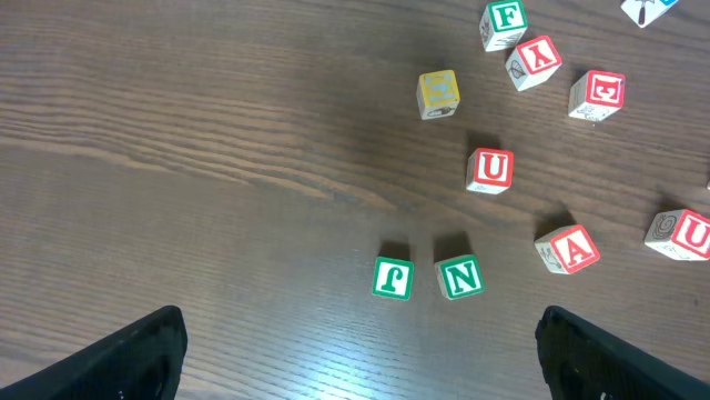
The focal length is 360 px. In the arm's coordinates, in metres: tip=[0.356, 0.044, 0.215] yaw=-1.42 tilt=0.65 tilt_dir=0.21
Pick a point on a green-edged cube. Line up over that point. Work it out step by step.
Green-edged cube: pixel (393, 279)
Going straight down, the gripper lands at: (368, 288)
Offset right in the image ~ 0.019 m
Offset up in the image ~ 0.008 m
Image right, in the arm's axes = (cos(yaw), sin(yaw)) = (cos(-1.42), sin(-1.42)) = (0.150, -0.989)
Image up, in the arm's axes = (-sin(yaw), cos(yaw)) = (0.989, 0.150)
Move = offset right * image right + offset up * image up = 0.019 * (0.150, -0.989) + 0.008 * (0.989, 0.150) = (0.011, -0.018) m
New position = tip + move = (0.356, 0.044) + (0.011, -0.018) = (0.367, 0.026) m
Distance to move = sqrt(0.011**2 + (-0.018)**2) = 0.021 m
Lined up before moving (within 0.02 m)? 0.021 >= 0.02, so no
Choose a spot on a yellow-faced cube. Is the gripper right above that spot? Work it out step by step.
Yellow-faced cube: pixel (437, 88)
Going straight down, the gripper lands at: (368, 288)
Offset right in the image ~ 0.060 m
Offset up in the image ~ 0.170 m
Image right, in the arm's axes = (cos(yaw), sin(yaw)) = (cos(-1.42), sin(-1.42)) = (0.150, -0.989)
Image up, in the arm's axes = (-sin(yaw), cos(yaw)) = (0.989, 0.150)
Move = offset right * image right + offset up * image up = 0.060 * (0.150, -0.989) + 0.170 * (0.989, 0.150) = (0.177, -0.034) m
New position = tip + move = (0.356, 0.044) + (0.177, -0.034) = (0.533, 0.010) m
Distance to move = sqrt(0.177**2 + (-0.034)**2) = 0.180 m
Lined up (within 0.02 m)? 0.180 >= 0.02, so no
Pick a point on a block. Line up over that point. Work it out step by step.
Block: pixel (679, 231)
Going straight down, the gripper lands at: (368, 288)
Offset right in the image ~ 0.243 m
Offset up in the image ~ 0.045 m
Image right, in the arm's axes = (cos(yaw), sin(yaw)) = (cos(-1.42), sin(-1.42)) = (0.150, -0.989)
Image up, in the arm's axes = (-sin(yaw), cos(yaw)) = (0.989, 0.150)
Move = offset right * image right + offset up * image up = 0.243 * (0.150, -0.989) + 0.045 * (0.989, 0.150) = (0.081, -0.234) m
New position = tip + move = (0.356, 0.044) + (0.081, -0.234) = (0.437, -0.190) m
Distance to move = sqrt(0.081**2 + (-0.234)**2) = 0.248 m
Lined up before moving (within 0.02 m)? 0.248 >= 0.02, so no
